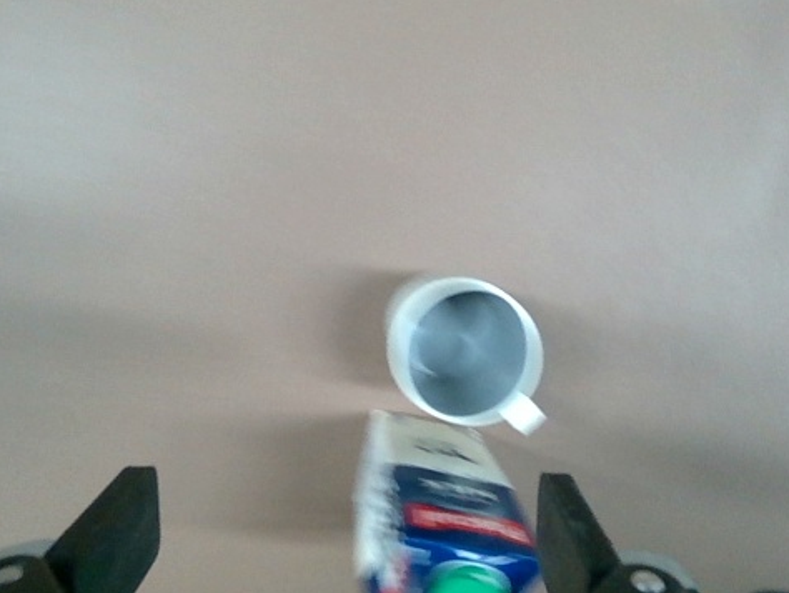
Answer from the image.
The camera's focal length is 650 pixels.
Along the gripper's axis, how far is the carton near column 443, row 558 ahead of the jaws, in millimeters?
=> 108
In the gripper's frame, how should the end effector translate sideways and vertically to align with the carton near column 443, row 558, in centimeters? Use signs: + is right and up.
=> (3.3, -7.5)
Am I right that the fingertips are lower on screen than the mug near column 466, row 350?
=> yes
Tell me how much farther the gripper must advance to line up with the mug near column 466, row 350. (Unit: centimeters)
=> 29.0
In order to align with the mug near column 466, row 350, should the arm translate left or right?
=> right
